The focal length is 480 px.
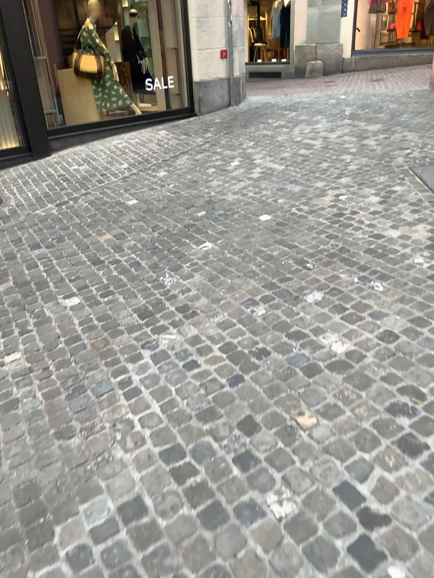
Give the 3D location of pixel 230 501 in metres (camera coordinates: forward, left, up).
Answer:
(1.60, -0.05, -0.73)

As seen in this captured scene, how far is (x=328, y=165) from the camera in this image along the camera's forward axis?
4766 mm

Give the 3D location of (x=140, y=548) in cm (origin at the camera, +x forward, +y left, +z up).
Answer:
(150, 24, -84)

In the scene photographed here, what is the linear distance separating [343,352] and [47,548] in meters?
1.41

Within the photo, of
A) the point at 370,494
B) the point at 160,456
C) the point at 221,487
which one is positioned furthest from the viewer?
the point at 160,456

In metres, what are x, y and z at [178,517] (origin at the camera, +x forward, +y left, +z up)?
(1.58, 0.12, -0.77)

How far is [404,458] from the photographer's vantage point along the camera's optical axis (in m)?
1.64

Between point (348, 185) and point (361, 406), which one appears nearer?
point (361, 406)

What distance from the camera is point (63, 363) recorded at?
2.45 m

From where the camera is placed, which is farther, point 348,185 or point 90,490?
point 348,185

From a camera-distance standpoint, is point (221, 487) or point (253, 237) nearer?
point (221, 487)

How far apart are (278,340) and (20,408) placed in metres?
1.24

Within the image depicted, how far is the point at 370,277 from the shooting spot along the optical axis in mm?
2746

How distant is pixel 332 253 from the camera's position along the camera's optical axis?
3.10 meters

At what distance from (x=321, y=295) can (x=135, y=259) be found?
1420 millimetres

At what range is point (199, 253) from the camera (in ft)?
11.1

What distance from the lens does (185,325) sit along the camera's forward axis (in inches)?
102

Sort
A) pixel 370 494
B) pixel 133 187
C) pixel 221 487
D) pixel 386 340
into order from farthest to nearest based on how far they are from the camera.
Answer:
1. pixel 133 187
2. pixel 386 340
3. pixel 221 487
4. pixel 370 494

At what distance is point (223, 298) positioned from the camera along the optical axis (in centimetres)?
278

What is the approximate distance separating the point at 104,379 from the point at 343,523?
49.8 inches

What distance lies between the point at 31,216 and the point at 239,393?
3.29 m

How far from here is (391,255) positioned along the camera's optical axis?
9.71 ft

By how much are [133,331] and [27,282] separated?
3.81ft
